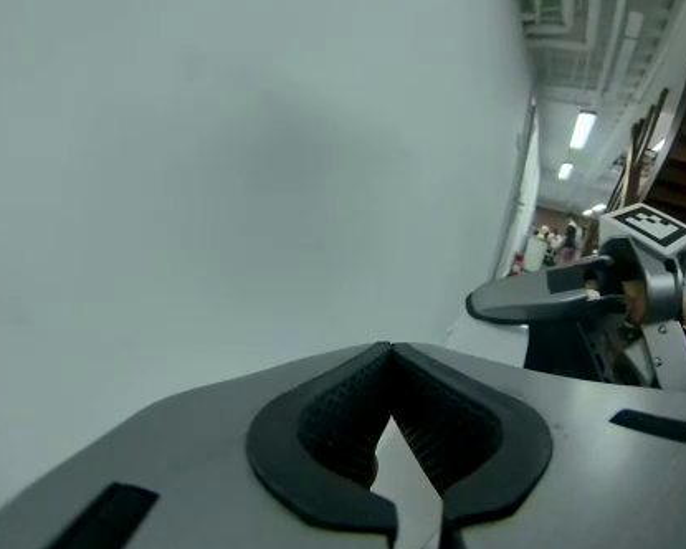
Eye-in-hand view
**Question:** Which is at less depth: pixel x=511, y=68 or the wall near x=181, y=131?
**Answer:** wall near x=181, y=131

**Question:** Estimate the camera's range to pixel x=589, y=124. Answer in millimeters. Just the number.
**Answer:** 1739

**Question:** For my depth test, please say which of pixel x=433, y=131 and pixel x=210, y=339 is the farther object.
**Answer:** pixel x=433, y=131

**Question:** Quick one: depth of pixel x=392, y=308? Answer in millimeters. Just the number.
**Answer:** 756

